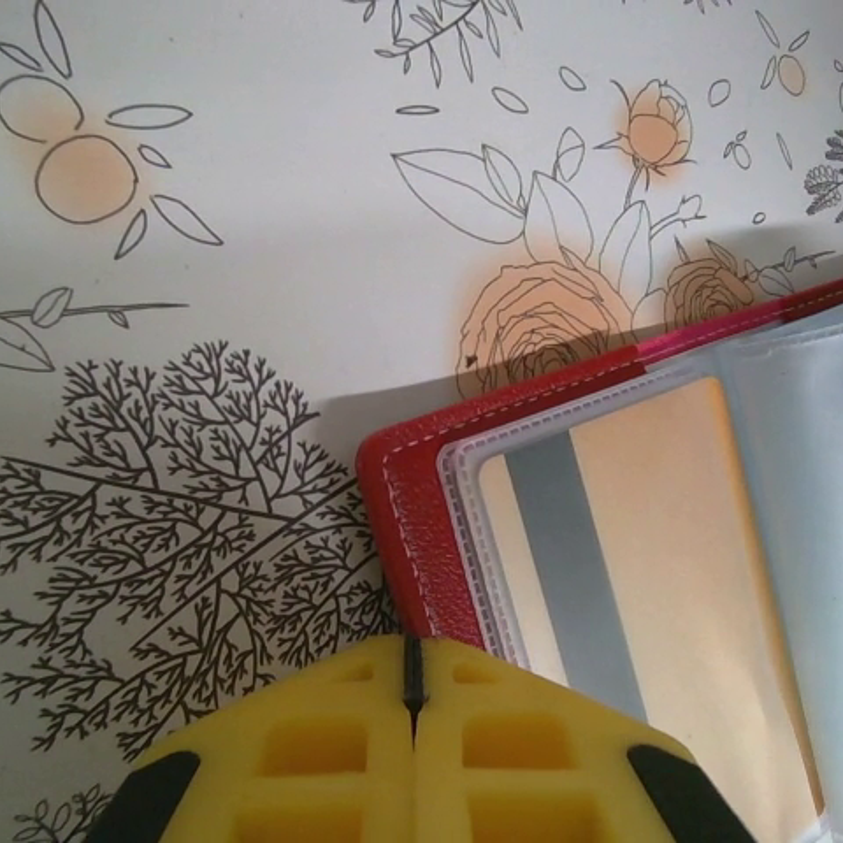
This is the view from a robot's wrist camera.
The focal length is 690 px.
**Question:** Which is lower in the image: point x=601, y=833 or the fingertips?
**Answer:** Point x=601, y=833

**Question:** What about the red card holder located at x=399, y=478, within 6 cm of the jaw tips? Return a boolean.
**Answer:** True

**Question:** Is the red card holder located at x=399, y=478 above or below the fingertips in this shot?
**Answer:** Above

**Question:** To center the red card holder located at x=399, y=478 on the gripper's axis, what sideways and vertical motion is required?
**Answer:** 0.2 cm left / 2.3 cm up

